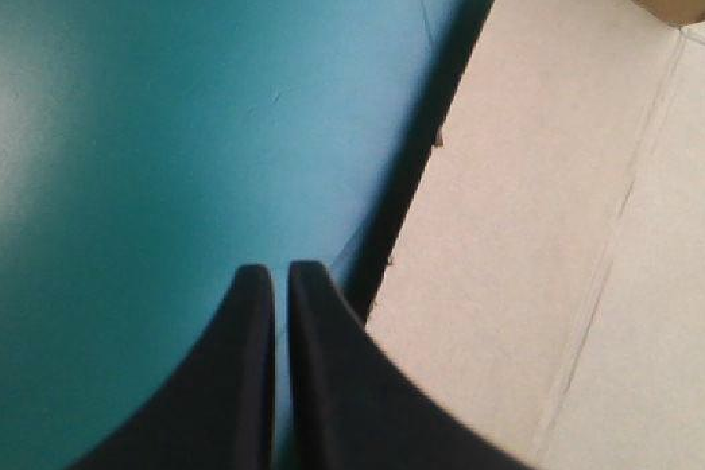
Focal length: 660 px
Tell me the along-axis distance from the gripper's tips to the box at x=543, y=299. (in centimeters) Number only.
14.5
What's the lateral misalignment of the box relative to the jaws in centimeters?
right: 11.7
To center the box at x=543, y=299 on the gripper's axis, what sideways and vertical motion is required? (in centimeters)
right: 11.7 and down: 9.7
